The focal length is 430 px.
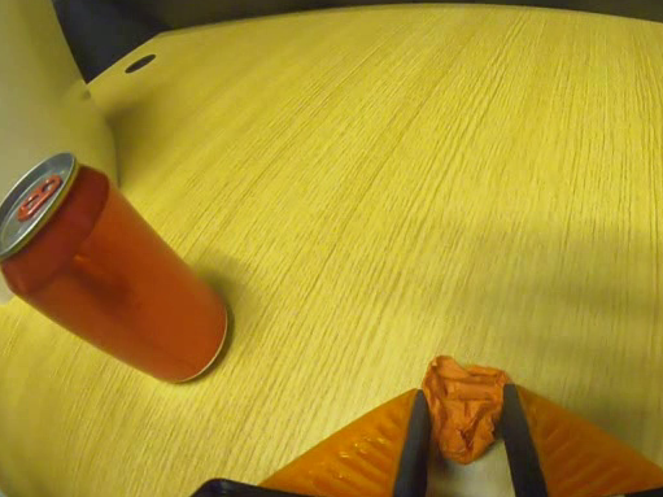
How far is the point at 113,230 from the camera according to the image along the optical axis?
12.7cm

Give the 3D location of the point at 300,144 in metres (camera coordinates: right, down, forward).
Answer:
(-0.023, -0.075, 0.267)

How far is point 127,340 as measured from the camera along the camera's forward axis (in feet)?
0.473

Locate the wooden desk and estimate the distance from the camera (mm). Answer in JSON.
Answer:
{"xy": [542, 175], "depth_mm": 191}

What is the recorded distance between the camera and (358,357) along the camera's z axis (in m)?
0.166

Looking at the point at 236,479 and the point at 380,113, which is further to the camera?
the point at 380,113

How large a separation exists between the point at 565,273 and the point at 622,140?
0.112 m

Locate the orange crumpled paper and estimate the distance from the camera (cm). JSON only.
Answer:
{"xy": [463, 406], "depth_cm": 13.0}

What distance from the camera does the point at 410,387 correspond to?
151 mm

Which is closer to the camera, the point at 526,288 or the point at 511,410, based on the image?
the point at 511,410

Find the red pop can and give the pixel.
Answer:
(112,280)

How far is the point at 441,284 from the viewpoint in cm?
17.4

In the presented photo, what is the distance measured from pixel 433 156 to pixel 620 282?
0.128 m

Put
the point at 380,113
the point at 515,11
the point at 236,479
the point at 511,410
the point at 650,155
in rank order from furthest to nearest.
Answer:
the point at 515,11 > the point at 380,113 > the point at 650,155 > the point at 236,479 > the point at 511,410

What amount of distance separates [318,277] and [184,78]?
0.360 m

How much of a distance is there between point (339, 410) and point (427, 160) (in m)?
0.155

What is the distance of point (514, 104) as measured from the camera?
234 mm

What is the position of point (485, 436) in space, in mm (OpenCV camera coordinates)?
(46, 74, 121)

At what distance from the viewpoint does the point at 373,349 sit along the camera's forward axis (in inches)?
6.52

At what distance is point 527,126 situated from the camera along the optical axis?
0.218 meters
